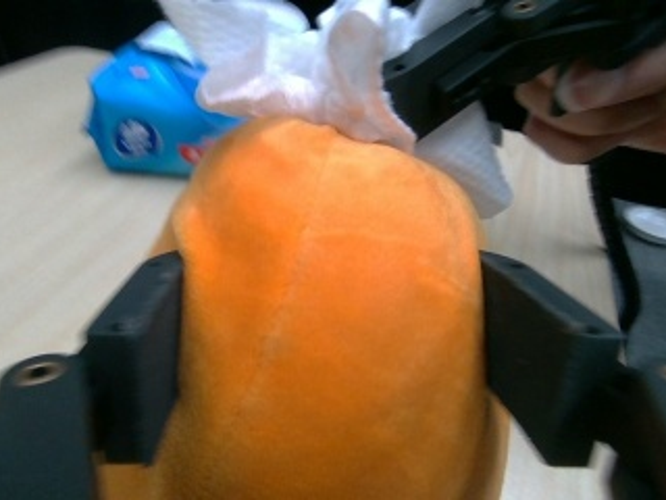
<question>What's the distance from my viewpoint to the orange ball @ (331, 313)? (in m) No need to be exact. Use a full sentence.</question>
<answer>Relative to the camera, the orange ball @ (331, 313) sits at a depth of 0.07 metres.</answer>
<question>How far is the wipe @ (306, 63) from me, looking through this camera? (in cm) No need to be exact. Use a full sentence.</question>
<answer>From the viewpoint of this photo, the wipe @ (306, 63) is 12 centimetres away.</answer>
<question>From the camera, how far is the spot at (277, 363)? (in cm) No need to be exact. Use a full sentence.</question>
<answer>From the lens, the spot at (277, 363) is about 7 centimetres away.</answer>
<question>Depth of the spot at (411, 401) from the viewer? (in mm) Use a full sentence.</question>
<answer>The spot at (411, 401) has a depth from the camera of 75 millimetres.</answer>
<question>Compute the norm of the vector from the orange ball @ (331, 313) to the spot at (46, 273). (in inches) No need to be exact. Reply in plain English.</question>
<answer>Straight-line distance, the orange ball @ (331, 313) to the spot at (46, 273): 9 inches.</answer>
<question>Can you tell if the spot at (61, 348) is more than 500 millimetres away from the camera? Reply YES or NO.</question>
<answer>NO.</answer>
